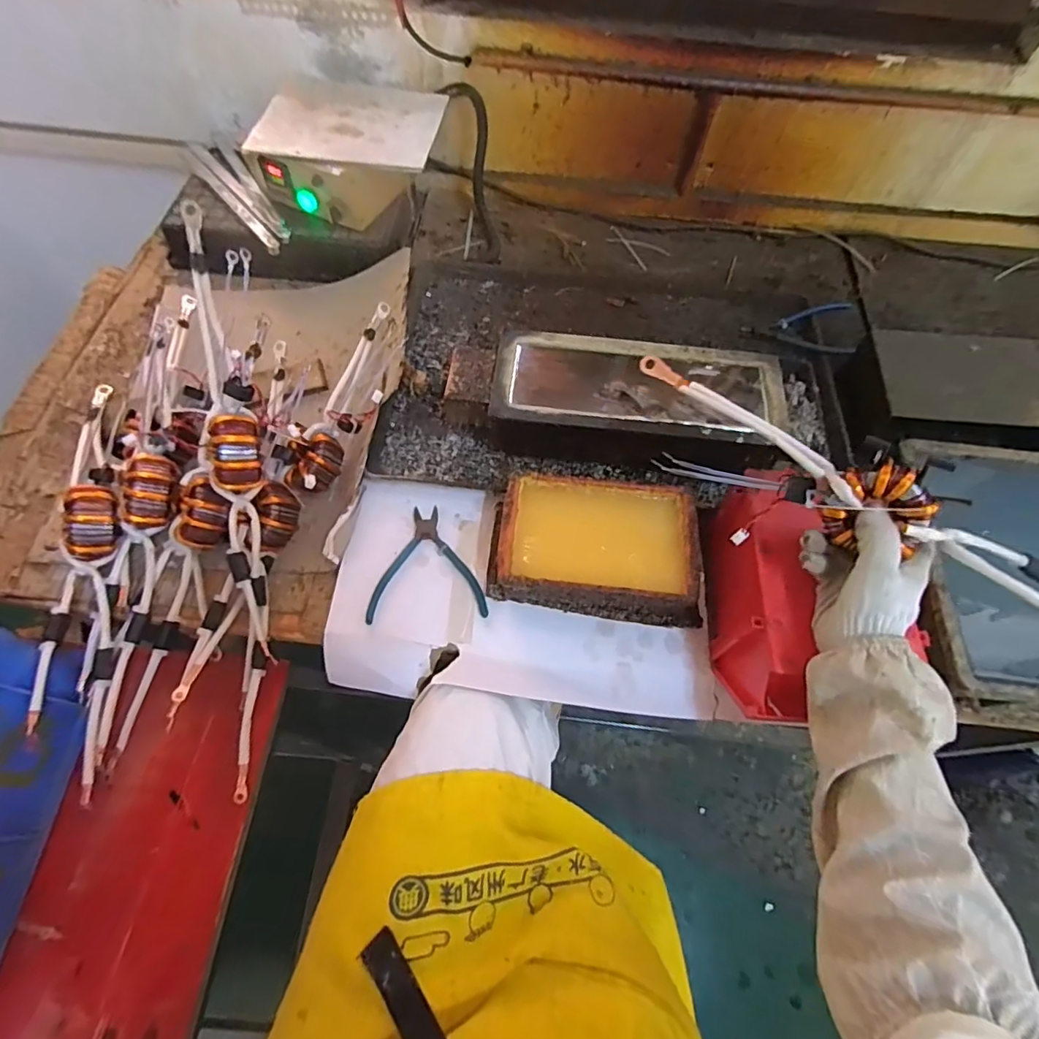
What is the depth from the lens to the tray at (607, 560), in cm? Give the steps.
Edge pixels: (491, 542), (701, 564)
Physical span across the line of sight ≈ 22.9 cm
Span in pixels = √((701 − 491)² + (564 − 542)²) = 211 px
Focal length ≈ 530 px
Depth = focal length × physical span / span in pixels = 530 × 22.9 / 211 = 57.5 cm
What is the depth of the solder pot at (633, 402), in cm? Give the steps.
Edge pixels: (489, 390), (786, 417)
Physical span across the line of sight ≈ 37.1 cm
Span in pixels = √((786 − 489)² + (417 − 390)²) = 298 px
Depth = focal length × physical span / span in pixels = 530 × 37.1 / 298 = 66.0 cm
